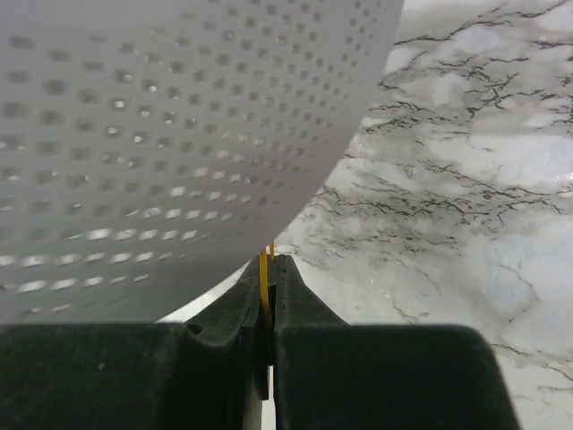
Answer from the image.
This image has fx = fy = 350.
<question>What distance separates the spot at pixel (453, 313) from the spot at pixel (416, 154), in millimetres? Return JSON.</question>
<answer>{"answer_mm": 89}</answer>
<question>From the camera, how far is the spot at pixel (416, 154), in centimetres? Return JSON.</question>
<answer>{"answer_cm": 19.5}</answer>
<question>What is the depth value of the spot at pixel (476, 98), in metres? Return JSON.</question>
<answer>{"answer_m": 0.177}</answer>
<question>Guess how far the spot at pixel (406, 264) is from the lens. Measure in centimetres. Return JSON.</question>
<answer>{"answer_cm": 20.0}</answer>
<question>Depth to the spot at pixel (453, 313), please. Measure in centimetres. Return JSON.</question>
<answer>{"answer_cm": 18.7}</answer>
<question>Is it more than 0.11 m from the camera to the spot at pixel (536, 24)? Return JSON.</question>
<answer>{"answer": true}</answer>
